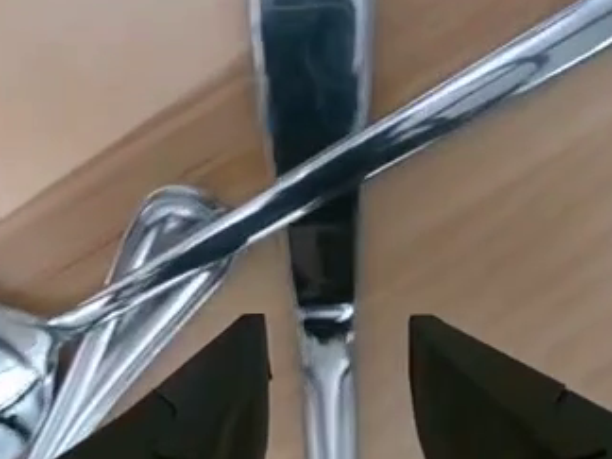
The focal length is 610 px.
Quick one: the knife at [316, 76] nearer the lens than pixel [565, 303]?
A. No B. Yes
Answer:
B.
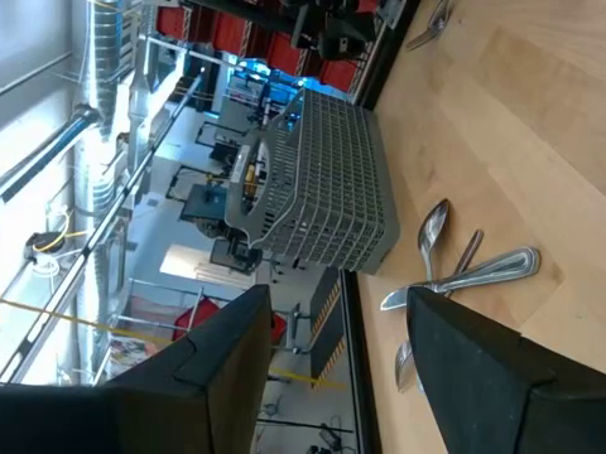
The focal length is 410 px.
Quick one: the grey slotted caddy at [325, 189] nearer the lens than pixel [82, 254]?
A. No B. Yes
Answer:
B.
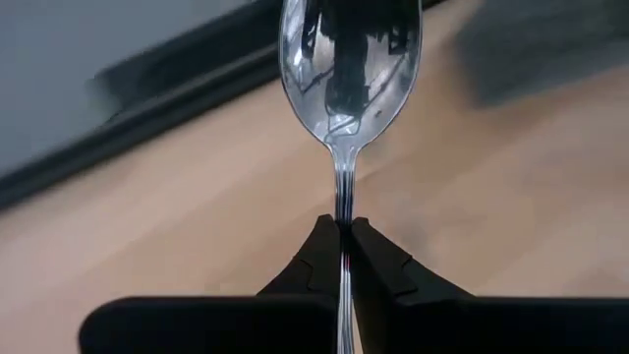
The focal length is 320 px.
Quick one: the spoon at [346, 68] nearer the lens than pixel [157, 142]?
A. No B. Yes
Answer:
B.
